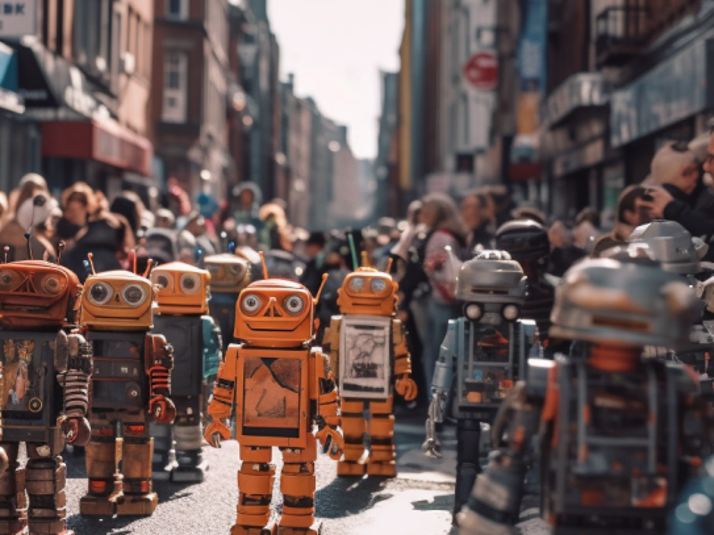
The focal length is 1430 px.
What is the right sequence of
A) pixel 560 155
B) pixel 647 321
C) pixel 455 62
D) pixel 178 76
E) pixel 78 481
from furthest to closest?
pixel 455 62, pixel 178 76, pixel 560 155, pixel 78 481, pixel 647 321

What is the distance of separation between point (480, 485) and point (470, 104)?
58.1 metres

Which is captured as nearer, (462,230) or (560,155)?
(462,230)

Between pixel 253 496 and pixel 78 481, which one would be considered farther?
pixel 78 481

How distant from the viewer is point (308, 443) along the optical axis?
7.33 m

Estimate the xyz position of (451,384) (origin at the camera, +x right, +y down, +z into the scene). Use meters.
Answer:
(0.51, 0.64, 7.80)

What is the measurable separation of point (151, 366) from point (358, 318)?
186cm

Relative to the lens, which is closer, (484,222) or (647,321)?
(647,321)

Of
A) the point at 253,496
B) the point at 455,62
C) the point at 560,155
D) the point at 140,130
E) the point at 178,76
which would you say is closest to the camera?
the point at 253,496

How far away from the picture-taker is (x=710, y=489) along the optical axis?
3.30 m

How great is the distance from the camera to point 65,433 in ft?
22.3

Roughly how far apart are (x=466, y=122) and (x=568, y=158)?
30.6 meters

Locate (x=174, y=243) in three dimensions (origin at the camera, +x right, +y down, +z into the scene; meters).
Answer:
(-1.67, -0.22, 12.98)

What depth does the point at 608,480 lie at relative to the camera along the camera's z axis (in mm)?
4414

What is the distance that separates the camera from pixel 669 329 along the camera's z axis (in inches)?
163

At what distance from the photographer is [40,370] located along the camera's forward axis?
6816 mm

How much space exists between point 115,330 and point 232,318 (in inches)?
155

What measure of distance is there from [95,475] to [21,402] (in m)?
1.31

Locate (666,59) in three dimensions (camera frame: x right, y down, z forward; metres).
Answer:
(4.48, -3.02, 20.94)

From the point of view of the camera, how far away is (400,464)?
10.5 meters

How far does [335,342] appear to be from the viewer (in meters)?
9.53

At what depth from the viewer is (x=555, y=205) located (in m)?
36.6

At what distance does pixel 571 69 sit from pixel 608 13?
8.75 m
